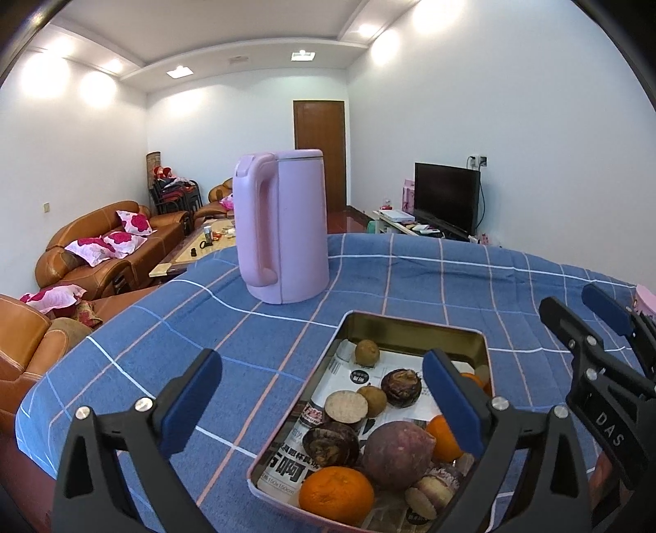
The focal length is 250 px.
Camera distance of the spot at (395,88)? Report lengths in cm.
211.4 cm
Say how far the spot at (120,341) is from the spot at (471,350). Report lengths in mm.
404 mm
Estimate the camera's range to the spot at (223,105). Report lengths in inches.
124.5 in
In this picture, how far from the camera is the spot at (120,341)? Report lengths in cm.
22.9 cm
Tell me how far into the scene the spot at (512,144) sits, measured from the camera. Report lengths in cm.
101.3 cm
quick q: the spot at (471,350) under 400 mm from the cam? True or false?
True
